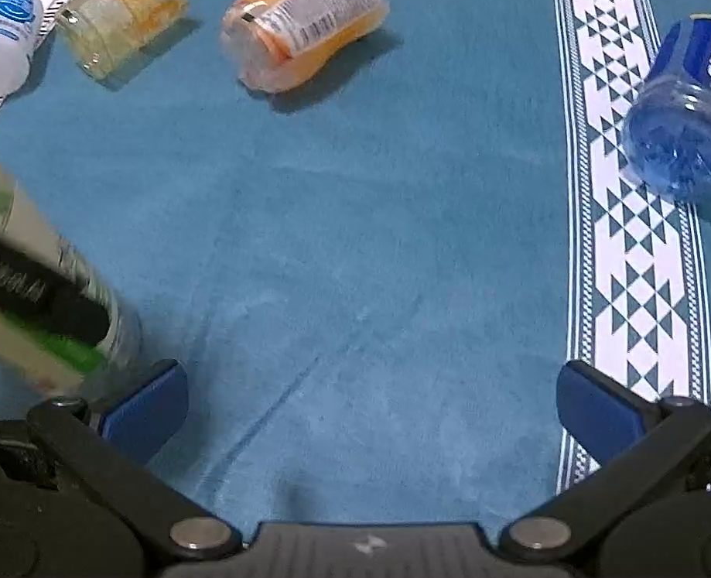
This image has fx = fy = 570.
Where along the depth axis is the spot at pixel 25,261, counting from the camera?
0.125 meters

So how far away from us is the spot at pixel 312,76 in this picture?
0.305 meters

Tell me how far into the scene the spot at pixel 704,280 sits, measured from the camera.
0.242 meters

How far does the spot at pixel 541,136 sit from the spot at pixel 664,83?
0.076 meters

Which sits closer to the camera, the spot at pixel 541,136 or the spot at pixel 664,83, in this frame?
The spot at pixel 664,83

